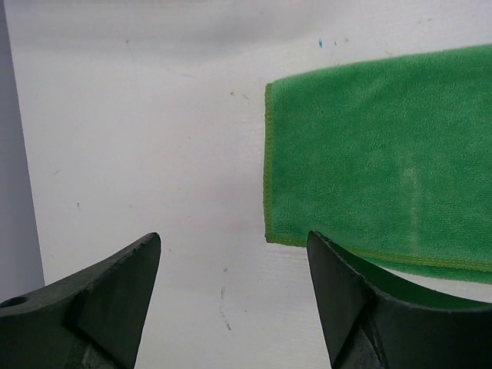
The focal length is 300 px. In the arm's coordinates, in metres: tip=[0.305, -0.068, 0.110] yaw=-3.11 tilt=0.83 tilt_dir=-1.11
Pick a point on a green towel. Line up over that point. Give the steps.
Green towel: at (378, 145)
Going straight down, the gripper lands at: (290, 205)
Error right in the image ≈ 0.063 m
Error up in the image ≈ 0.047 m
Image right, in the arm's axes = (cos(yaw), sin(yaw)) = (cos(-3.11), sin(-3.11)) = (-1.000, -0.032)
Image up, in the arm's axes = (-sin(yaw), cos(yaw)) = (0.032, -1.000)
Move = error right × image right + error up × image up = 0.063 × (-1.000, -0.032) + 0.047 × (0.032, -1.000) = (-0.061, -0.049) m
New position = tip + move = (0.305, -0.068) + (-0.061, -0.049) = (0.244, -0.117) m
Distance to move = √((-0.061)² + (-0.049)²) = 0.078 m
Lined up before the move (within 0.02 m)? 0.078 ≥ 0.02, so no
